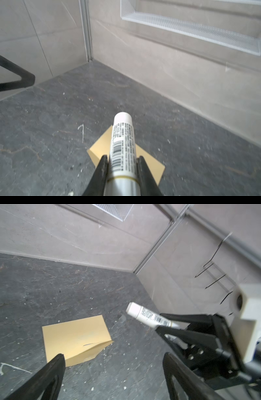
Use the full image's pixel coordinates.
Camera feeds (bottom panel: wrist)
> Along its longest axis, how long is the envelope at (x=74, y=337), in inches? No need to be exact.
9 inches
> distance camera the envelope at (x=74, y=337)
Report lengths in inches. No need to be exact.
15 inches
